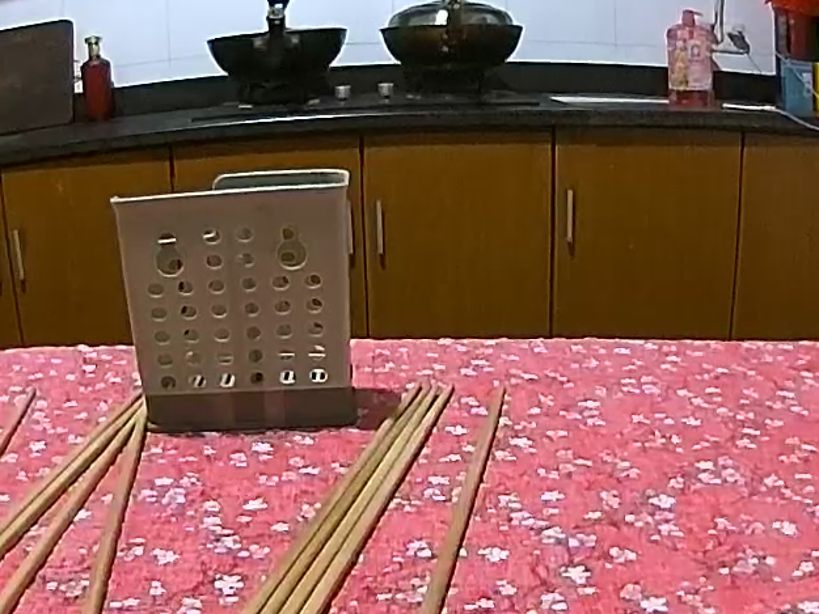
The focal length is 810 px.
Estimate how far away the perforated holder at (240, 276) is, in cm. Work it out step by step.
Real size: about 12.7 cm
Edges: (129, 306), (349, 296)
Size in the image = sqrt((349 - 129)^2 + (306 - 296)^2) = 220 px
Distance = focal length * real size / size in the image = 810 * 12.7 / 220 = 46.8 cm
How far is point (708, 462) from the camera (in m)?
0.418
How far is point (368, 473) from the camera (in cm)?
40.8
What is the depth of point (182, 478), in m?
0.414
